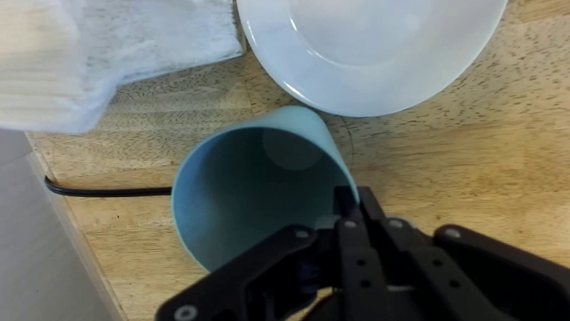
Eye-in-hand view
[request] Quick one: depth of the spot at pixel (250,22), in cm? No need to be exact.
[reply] Approximately 23 centimetres.
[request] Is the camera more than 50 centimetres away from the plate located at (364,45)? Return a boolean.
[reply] False
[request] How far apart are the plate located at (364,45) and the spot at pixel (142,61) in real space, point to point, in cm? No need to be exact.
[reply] I'd say 15 centimetres.
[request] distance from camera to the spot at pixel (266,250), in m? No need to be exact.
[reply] The depth is 0.11 metres.
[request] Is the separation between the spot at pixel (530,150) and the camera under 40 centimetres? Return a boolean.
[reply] True
